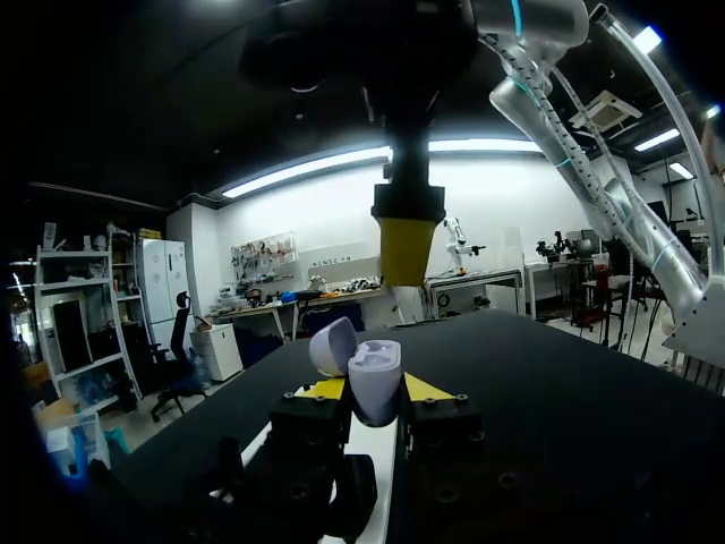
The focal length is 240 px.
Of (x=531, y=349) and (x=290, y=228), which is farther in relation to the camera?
(x=290, y=228)

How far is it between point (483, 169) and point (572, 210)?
1.715m

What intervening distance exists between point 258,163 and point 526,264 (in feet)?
12.769

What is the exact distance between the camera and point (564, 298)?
9.399ft

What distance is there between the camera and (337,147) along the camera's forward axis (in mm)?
2686

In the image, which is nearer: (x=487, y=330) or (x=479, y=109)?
(x=487, y=330)

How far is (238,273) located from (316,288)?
1.408 metres

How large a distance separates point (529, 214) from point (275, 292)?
3865mm

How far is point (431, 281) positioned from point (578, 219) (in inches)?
115.46

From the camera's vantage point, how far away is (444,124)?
2.612 metres

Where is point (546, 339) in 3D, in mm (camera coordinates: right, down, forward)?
(319, 103, 367)

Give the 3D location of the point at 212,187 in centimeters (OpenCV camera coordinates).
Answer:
(-260.8, -152.7, 283.4)

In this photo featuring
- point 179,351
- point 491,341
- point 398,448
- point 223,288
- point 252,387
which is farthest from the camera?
point 223,288

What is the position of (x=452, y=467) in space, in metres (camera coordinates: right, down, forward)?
(0.021, 0.053, 0.053)

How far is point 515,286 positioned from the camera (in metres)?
2.269

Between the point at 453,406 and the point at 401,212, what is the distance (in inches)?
2.96

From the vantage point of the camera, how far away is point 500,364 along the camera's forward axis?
0.331 meters

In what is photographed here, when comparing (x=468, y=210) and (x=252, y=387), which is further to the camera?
(x=468, y=210)

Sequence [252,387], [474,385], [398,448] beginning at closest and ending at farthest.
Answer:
1. [398,448]
2. [474,385]
3. [252,387]

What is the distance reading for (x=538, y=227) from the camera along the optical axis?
2.869 m

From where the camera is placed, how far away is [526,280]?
8.908 ft

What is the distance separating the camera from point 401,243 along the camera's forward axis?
0.311 feet

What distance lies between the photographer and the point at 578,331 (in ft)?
6.217
